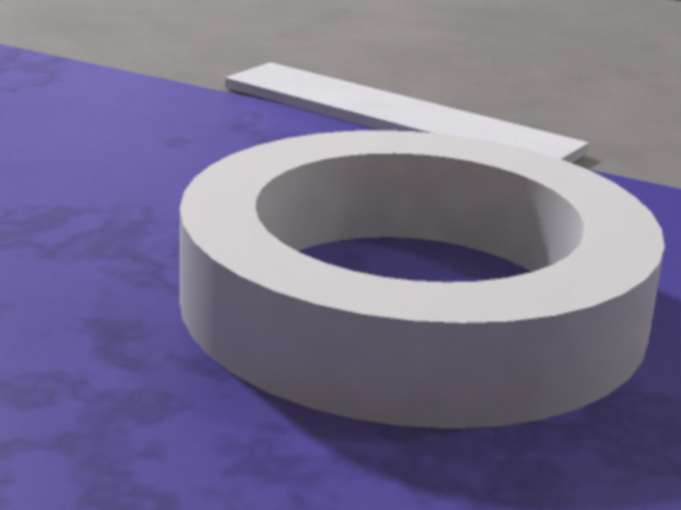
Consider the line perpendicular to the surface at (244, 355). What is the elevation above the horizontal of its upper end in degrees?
Around 0 deg.
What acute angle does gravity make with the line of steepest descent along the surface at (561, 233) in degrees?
Around 0 deg.
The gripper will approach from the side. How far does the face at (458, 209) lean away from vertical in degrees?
Around 0 deg.
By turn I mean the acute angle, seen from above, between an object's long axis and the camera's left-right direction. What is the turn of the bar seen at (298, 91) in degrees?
Around 35 deg.
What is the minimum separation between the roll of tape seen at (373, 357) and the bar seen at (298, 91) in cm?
Around 5 cm.
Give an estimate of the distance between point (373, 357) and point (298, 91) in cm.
Around 21 cm.
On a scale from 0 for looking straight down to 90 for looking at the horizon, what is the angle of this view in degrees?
Around 65 deg.
